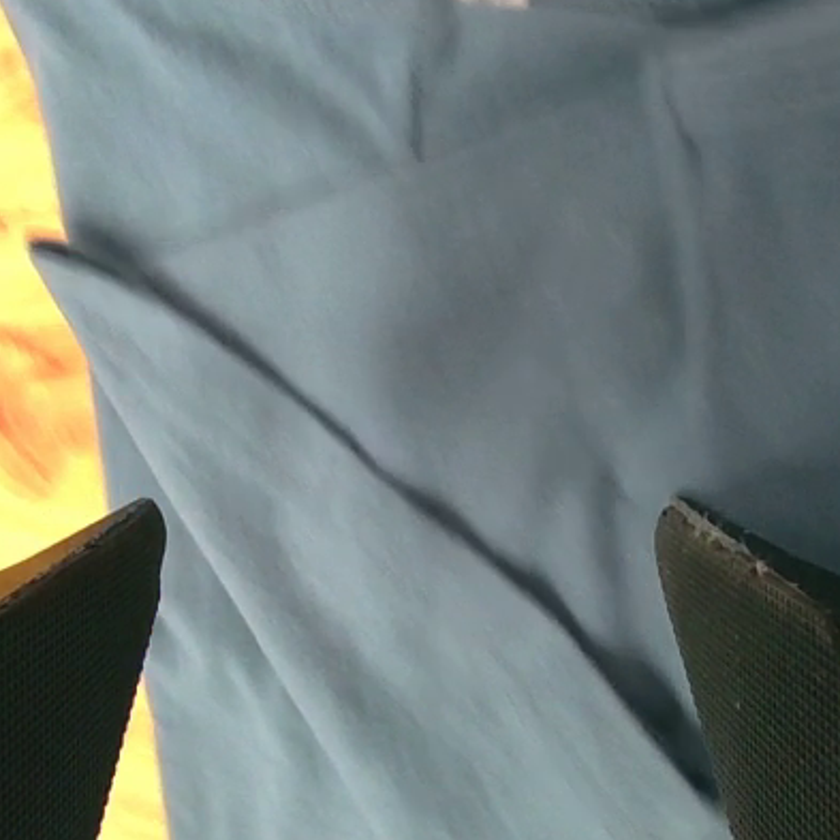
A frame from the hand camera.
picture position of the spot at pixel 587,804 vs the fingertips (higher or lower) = lower
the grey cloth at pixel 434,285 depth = 6.6 inches
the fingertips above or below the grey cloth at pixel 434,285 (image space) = below
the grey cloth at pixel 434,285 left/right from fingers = 0.2 inches right
